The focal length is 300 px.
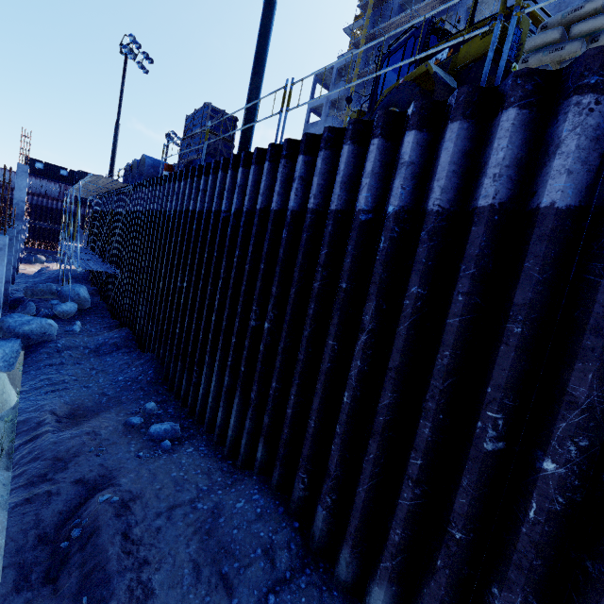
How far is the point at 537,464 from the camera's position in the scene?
2441 millimetres

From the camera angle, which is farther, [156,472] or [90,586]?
[156,472]

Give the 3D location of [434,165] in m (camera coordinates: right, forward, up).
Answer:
(1.47, 3.34, 1.51)

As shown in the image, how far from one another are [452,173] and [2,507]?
2186 cm

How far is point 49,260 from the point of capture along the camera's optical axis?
36.1 metres

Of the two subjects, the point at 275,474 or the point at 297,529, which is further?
the point at 275,474

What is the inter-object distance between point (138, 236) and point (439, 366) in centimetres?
1293

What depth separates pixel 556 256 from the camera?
2488 mm

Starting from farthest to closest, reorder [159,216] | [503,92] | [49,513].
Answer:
[159,216] → [49,513] → [503,92]

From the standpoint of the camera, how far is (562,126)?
2486 millimetres

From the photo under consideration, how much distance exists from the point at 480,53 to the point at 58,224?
5198 cm

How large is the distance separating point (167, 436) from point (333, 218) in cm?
562

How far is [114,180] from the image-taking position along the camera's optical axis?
13211 millimetres

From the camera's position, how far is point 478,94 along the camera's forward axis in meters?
3.05

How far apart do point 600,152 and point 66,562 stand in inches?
285

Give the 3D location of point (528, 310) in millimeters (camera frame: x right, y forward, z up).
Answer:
(1916, 2549, -76)

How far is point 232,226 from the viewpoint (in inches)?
257

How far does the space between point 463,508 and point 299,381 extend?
246cm

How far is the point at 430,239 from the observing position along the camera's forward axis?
322 cm

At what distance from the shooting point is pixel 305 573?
12.6ft

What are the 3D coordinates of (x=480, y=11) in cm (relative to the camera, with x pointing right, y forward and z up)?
(1657, 2798, 2689)

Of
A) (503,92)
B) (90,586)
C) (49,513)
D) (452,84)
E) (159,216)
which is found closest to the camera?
(503,92)

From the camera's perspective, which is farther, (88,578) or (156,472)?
(156,472)
